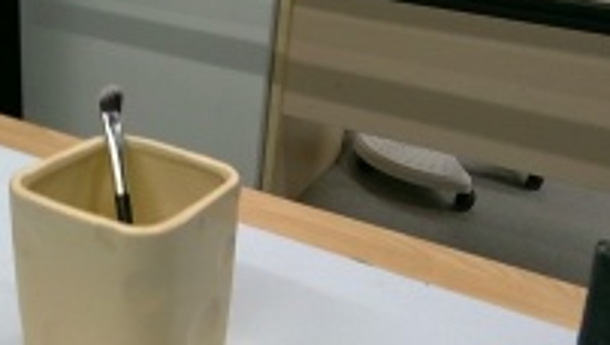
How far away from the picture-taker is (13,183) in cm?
25.9

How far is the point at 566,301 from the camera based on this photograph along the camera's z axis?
0.478 metres

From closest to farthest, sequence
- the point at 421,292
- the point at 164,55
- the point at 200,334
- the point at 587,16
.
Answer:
1. the point at 200,334
2. the point at 421,292
3. the point at 587,16
4. the point at 164,55

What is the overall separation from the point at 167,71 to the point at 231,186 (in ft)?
4.739

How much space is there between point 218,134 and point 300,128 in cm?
22.7

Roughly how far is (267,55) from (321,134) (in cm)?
45.5

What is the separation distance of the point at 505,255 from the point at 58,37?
4.364 ft

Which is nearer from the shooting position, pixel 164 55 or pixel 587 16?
pixel 587 16

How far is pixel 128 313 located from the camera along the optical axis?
0.250 m

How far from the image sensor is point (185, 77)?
1.652 metres

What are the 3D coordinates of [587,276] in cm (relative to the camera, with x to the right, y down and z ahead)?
(69.2, 26.2, 170.5)

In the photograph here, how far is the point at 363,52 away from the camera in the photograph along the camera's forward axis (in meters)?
1.488

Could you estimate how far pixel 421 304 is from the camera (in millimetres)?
414

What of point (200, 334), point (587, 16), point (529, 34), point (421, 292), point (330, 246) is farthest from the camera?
point (529, 34)

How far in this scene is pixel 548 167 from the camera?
1419mm

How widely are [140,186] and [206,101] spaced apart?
1349 millimetres

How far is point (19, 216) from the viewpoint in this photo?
25.7 centimetres

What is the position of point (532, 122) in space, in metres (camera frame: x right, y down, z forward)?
(0.451, -0.096, 1.397)

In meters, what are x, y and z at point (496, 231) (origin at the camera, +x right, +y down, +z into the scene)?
(0.519, 0.166, 1.874)

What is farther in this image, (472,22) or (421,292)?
(472,22)

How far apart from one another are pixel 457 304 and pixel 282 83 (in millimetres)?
1216

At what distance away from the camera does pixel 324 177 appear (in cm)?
207.4

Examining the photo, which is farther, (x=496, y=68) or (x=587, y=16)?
(x=496, y=68)
